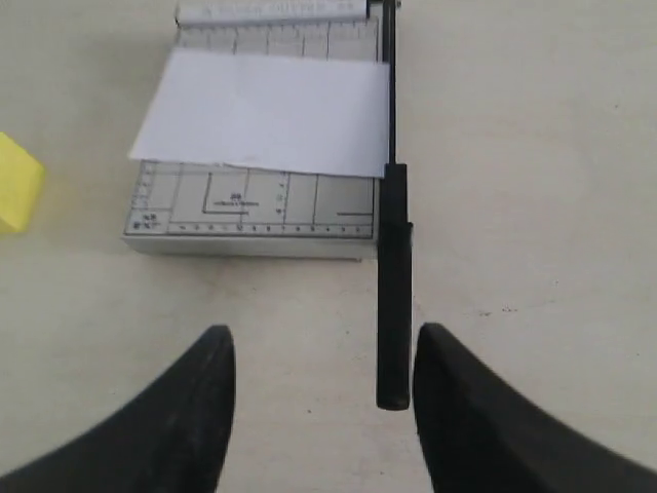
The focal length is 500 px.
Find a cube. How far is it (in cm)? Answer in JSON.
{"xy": [22, 172], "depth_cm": 39.8}
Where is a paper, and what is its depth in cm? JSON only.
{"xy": [302, 115], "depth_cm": 37.9}
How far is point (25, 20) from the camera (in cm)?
52.2
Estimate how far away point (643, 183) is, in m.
0.37
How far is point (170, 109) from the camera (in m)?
0.40
